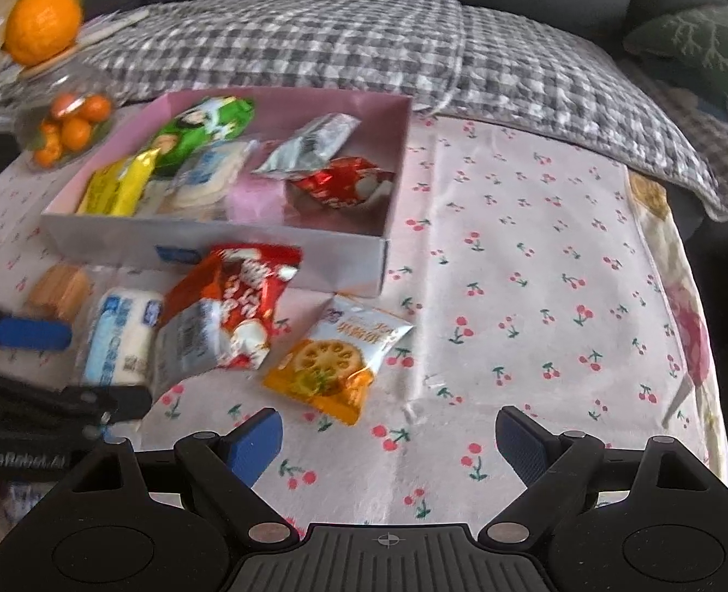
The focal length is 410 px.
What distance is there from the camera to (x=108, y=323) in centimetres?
19.0

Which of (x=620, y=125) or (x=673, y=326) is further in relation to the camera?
(x=620, y=125)

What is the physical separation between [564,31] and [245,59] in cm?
62.9

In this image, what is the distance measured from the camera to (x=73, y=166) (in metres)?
0.35

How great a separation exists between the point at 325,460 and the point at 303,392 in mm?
33

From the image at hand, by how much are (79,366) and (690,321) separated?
0.40m

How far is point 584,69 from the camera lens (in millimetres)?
412

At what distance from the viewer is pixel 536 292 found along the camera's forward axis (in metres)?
0.24

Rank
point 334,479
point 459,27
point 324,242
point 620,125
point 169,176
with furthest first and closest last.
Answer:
point 459,27
point 620,125
point 169,176
point 324,242
point 334,479

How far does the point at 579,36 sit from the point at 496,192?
622 mm

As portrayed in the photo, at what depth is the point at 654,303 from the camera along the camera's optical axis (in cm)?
24.7

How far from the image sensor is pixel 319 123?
294 mm

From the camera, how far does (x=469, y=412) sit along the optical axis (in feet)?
0.63

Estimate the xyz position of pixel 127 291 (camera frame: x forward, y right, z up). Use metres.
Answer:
(0.209, -0.138, 0.004)

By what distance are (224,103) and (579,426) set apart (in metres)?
0.36

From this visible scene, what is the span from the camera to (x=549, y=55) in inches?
16.70

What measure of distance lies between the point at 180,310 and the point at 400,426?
5.00 inches

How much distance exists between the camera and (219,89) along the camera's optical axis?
337 millimetres

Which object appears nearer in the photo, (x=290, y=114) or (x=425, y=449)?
(x=425, y=449)

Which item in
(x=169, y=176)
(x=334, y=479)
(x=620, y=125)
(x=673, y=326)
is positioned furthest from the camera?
(x=620, y=125)

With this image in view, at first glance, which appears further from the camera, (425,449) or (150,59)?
(150,59)

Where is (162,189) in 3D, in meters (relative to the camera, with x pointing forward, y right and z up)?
(0.271, -0.151, 0.080)

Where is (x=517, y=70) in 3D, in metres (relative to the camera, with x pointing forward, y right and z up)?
(0.363, 0.158, 0.242)
